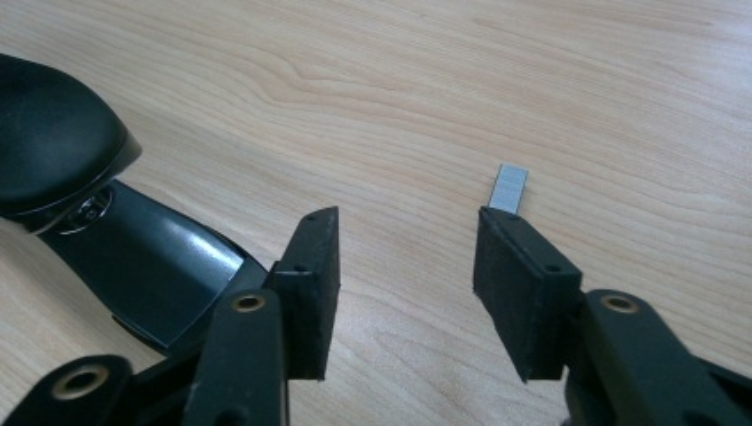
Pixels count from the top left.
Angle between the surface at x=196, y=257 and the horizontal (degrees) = 1
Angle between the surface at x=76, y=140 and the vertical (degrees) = 67
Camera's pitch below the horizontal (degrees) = 56
